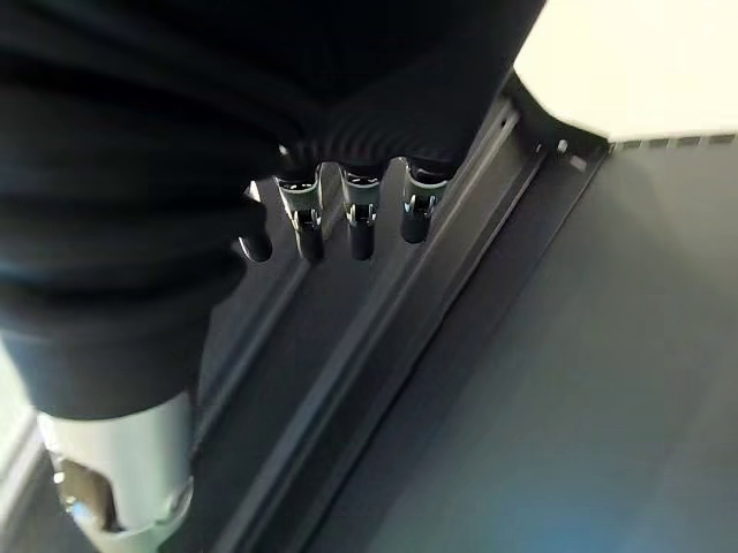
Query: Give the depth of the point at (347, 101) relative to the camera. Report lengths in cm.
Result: about 6.3 cm
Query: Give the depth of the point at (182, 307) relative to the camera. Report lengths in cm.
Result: about 6.3 cm
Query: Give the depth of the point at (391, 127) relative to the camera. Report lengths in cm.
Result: about 7.1 cm
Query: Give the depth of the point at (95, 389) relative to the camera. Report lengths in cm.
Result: about 6.4 cm
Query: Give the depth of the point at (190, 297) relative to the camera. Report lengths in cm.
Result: about 6.4 cm
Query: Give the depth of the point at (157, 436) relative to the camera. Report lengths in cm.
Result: about 7.6 cm
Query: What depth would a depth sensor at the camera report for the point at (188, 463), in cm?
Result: about 8.7 cm
